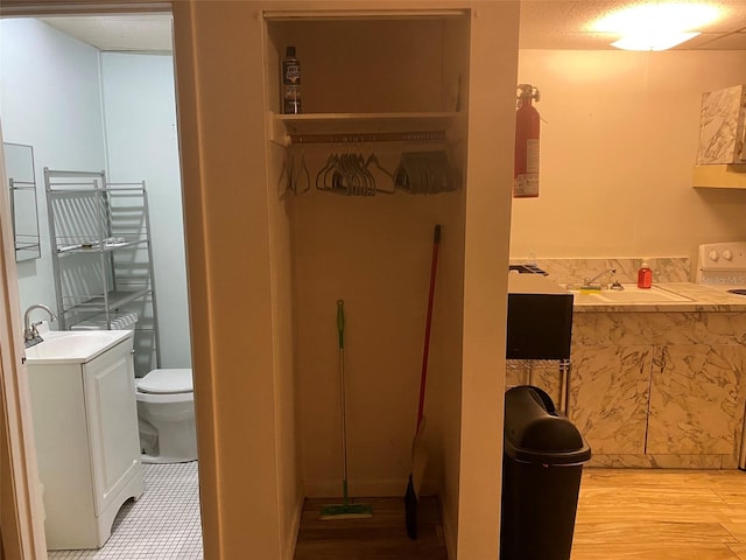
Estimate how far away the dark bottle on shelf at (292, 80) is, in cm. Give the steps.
Edge pixels: (290, 46), (291, 114)
Physical size: about 24.8 cm
Apparent size = sqrt((291 - 290)^2 + (114 - 46)^2) = 68 px
Focal length: about 600 px
Depth = focal length * physical size / apparent size = 600 * 24.8 / 68 = 218.8 cm
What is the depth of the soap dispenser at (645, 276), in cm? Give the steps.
Edge pixels: (645, 261), (644, 289)
Physical size: about 16.2 cm
Apparent size = sqrt((645 - 644)^2 + (289 - 261)^2) = 28 px
Depth = focal length * physical size / apparent size = 600 * 16.2 / 28 = 347.1 cm
